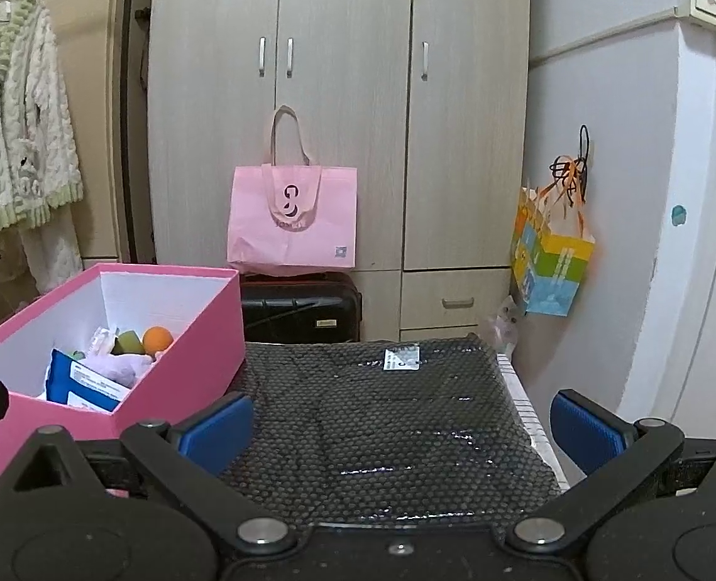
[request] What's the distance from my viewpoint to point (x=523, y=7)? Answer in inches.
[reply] Roughly 43.1in.
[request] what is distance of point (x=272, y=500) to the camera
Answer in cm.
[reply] Roughly 34.0cm.
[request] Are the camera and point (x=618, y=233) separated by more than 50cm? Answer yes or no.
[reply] Yes.
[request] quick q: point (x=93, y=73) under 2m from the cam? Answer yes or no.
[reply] Yes.
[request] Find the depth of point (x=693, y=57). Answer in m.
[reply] Roughly 0.558m.
